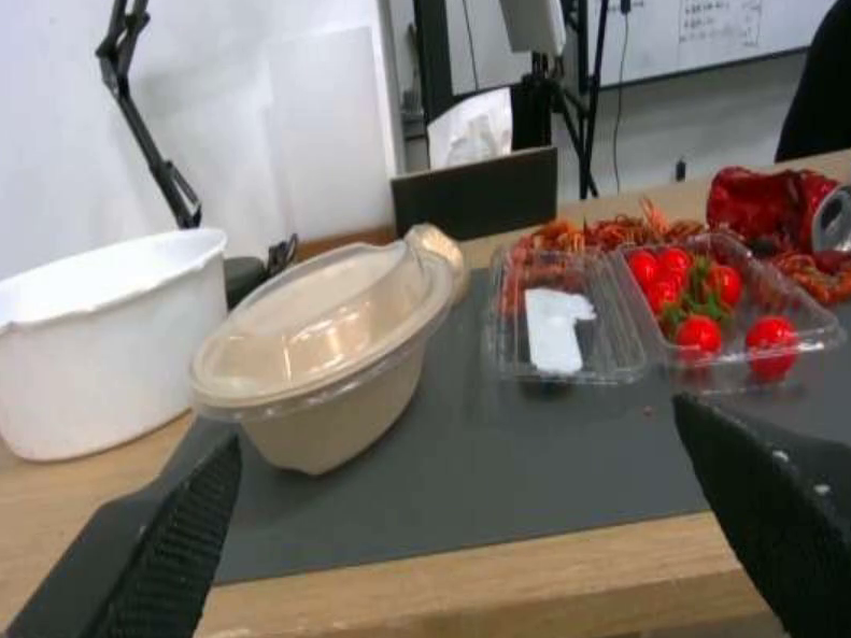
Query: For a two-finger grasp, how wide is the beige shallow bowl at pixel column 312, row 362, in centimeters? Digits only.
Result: 12.9
